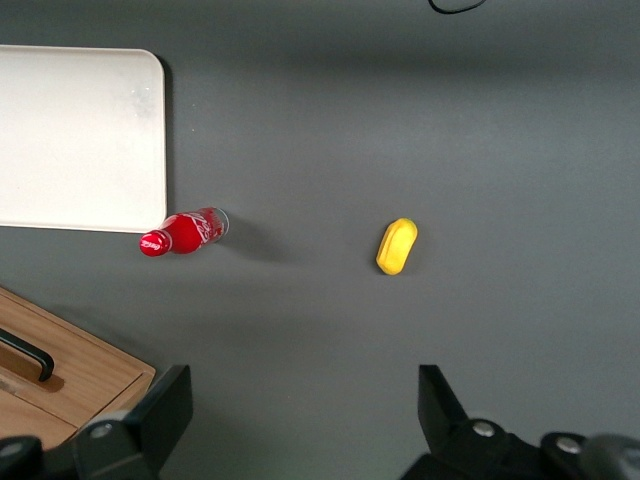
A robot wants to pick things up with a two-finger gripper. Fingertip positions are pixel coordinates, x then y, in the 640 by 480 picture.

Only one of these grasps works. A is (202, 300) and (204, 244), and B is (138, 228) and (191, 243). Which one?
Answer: B

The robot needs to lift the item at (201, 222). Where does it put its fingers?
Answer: [[162, 217], [177, 258]]

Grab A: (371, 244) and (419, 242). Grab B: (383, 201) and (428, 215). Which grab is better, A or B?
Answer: A

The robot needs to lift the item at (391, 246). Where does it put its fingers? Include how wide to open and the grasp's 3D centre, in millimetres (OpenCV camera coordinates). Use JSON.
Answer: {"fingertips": [[376, 236], [412, 251]], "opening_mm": 58, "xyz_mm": [103, 5, 568]}

